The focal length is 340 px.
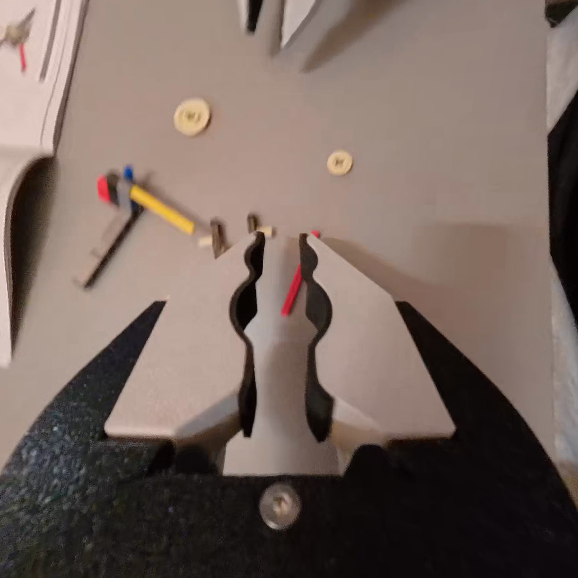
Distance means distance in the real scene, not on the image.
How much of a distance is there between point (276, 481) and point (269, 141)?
17.4cm

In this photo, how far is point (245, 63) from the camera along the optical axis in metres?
0.19

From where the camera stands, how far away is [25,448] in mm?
62

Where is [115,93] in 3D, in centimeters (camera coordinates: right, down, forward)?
(-10.5, -12.0, 19.8)

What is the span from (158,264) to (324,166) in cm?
10.7

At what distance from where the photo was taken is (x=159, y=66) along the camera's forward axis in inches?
7.72

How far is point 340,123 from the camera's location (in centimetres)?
18.3

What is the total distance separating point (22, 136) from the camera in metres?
0.20

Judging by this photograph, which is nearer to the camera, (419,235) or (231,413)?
(231,413)

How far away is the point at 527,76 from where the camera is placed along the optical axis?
0.17 m

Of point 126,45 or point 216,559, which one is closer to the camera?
point 216,559

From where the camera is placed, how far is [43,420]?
66 millimetres

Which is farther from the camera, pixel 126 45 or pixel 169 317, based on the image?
pixel 126 45

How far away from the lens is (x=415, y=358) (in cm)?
8.0

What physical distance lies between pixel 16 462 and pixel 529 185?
0.718ft

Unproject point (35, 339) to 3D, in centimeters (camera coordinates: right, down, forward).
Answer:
(-14.3, 2.7, 19.1)

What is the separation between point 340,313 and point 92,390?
61mm

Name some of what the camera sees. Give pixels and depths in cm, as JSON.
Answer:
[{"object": "larger tan gear", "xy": [191, 115], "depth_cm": 19.0}, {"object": "red axle", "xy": [291, 290], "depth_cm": 17.6}, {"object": "yellow axle assembly", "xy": [160, 210], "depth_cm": 17.0}, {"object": "black connector", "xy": [216, 241], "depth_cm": 17.7}, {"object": "small tan gear", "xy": [340, 162], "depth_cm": 18.0}]
